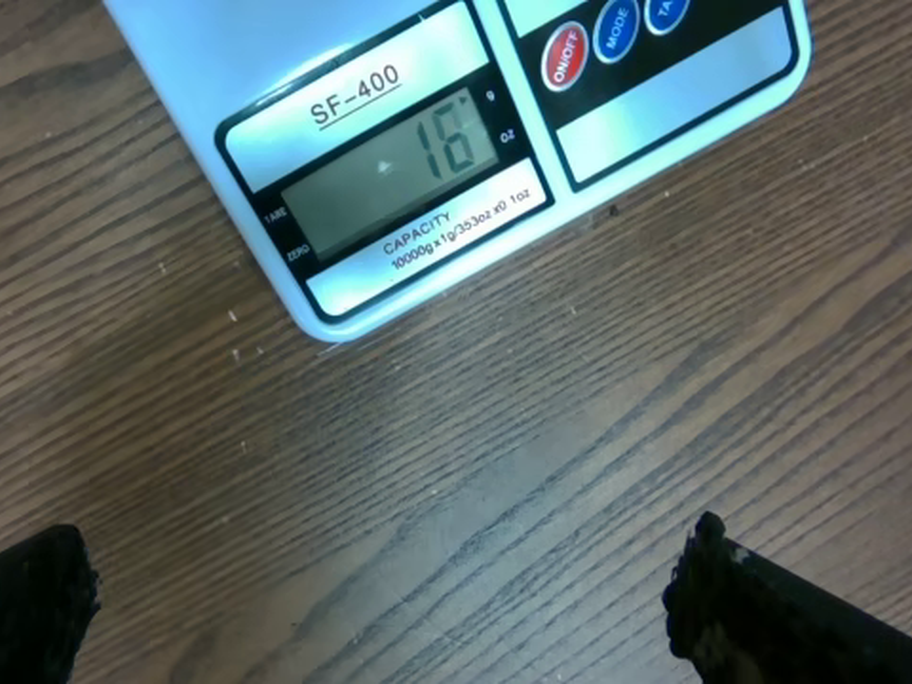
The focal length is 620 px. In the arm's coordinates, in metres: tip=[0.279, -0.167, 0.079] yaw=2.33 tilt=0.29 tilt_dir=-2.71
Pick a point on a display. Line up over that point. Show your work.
Display: at (434, 151)
Spot straight below the gripper: (363, 403)
Error right in the picture ≈ 0.017 m
Error up in the picture ≈ 0.070 m
Picture right, in the arm's axes = (cos(yaw), sin(yaw)) = (cos(2.33), sin(2.33)) = (-0.688, 0.725)
Picture up, in the arm's axes = (-sin(yaw), cos(yaw)) = (-0.725, -0.688)
Move = error right × picture right + error up × picture up = 0.017 × (-0.688, 0.725) + 0.070 × (-0.725, -0.688) = (-0.062, -0.036) m
New position = tip + move = (0.279, -0.167) + (-0.062, -0.036) = (0.217, -0.203) m
Length of the move = √((-0.062)² + (-0.036)²) = 0.072 m
Lined up to begin with (within 0.02 m)? 0.072 ≥ 0.02, so no
